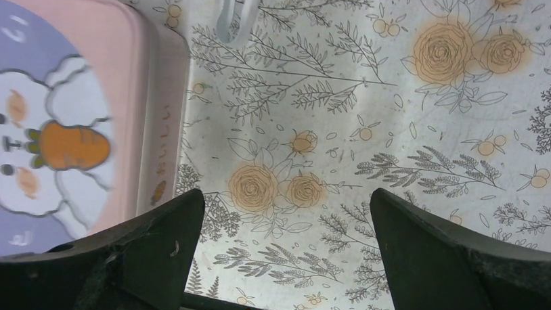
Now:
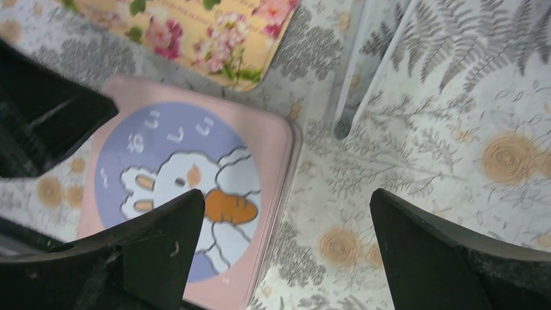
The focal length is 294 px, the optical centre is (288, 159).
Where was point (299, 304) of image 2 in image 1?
[215, 262]
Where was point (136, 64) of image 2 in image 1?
out of view
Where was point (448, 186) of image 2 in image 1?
[374, 95]
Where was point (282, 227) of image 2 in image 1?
[181, 171]
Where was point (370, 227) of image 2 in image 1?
[286, 158]
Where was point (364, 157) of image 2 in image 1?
[269, 68]
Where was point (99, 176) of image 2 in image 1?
out of view
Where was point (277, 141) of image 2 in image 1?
[126, 42]
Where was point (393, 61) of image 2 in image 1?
out of view
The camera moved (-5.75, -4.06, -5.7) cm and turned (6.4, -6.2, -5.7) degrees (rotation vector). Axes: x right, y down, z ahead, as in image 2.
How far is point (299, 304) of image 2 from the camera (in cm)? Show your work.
In image 1: (215, 262)
Lens distortion: small
With the camera's turn undone = (215, 262) rotated by (-6.4, 6.2, 5.7) degrees = (234, 291)
Parallax in x = 234 − 299 = -65 px
Pixels from centre = 234 − 288 = -54 px
Depth = (focal length × move right − pixels from centre × move ahead) ÷ parallax = (294 × (-5.75) − (-54) × (-5.7)) ÷ (-65) = (-1690.5 − 307.8) ÷ (-65) = -1998.3 ÷ (-65) = 30.7 cm
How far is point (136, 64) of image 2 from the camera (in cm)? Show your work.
In image 1: out of view, so can't triangulate
Depth ≈ 32.5 cm
